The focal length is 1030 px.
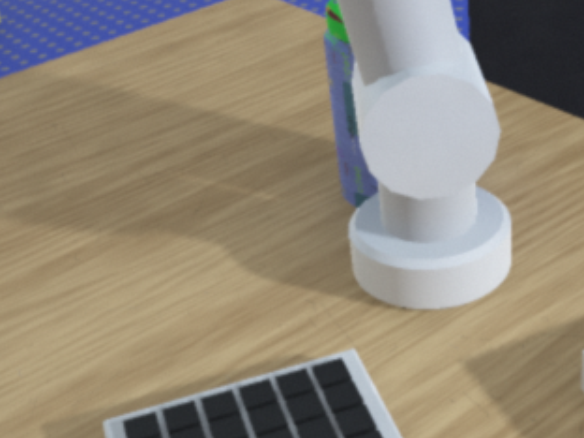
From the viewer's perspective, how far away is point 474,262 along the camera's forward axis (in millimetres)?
560

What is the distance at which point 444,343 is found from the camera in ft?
1.807

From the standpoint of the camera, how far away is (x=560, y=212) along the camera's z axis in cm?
64.4

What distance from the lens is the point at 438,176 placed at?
535 millimetres

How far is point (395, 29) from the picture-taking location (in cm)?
50.5

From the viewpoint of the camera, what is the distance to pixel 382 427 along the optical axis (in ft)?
1.579

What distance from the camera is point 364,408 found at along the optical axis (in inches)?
19.28

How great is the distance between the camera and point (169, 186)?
28.86 inches

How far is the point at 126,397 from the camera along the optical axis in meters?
0.549
